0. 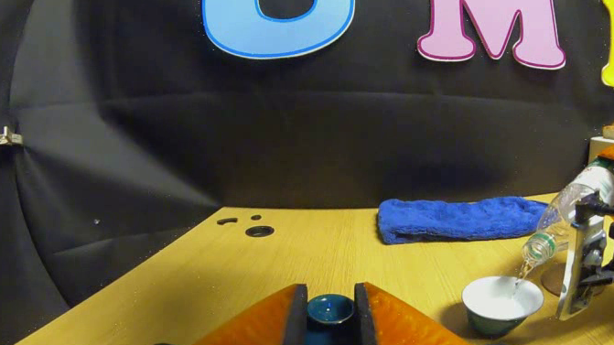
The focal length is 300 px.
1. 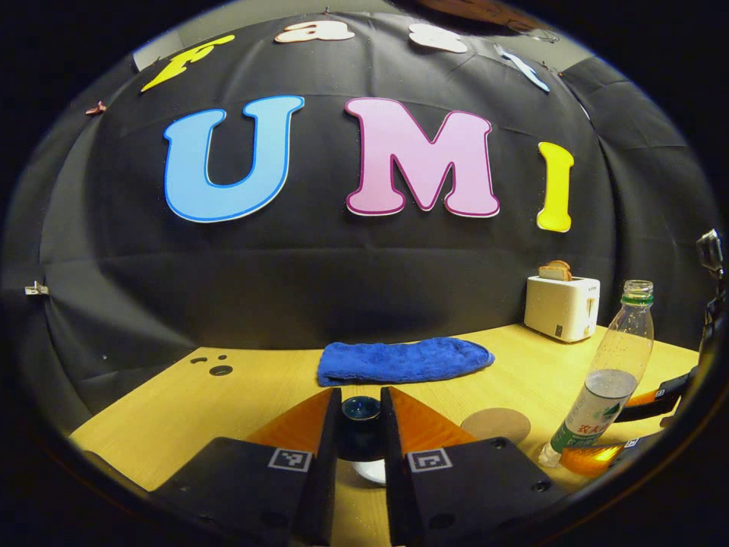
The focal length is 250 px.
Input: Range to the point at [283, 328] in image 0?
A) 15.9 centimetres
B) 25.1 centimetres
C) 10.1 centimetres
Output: C) 10.1 centimetres
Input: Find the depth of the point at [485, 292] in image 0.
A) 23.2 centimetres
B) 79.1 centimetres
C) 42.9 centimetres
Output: A) 23.2 centimetres
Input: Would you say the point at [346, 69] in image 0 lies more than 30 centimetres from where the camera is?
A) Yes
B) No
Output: A) Yes
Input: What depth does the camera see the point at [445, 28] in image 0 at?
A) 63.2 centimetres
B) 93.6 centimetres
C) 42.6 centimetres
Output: C) 42.6 centimetres
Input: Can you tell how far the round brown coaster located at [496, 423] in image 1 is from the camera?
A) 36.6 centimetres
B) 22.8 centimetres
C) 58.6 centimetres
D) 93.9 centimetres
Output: B) 22.8 centimetres
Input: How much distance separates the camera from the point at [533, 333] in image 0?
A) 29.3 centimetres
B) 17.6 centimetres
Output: B) 17.6 centimetres
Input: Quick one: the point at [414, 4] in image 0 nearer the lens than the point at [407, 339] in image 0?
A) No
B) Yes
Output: A) No
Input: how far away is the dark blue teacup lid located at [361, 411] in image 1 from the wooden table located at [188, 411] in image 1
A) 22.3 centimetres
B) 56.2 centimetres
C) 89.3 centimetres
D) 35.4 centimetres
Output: D) 35.4 centimetres
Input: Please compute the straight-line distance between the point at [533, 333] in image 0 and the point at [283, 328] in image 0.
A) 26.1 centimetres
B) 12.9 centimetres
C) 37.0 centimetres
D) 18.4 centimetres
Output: A) 26.1 centimetres
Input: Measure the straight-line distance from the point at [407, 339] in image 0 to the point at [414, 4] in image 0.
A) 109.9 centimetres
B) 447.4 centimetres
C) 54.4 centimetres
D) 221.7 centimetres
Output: C) 54.4 centimetres
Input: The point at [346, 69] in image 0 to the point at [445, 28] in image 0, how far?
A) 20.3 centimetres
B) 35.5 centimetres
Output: A) 20.3 centimetres
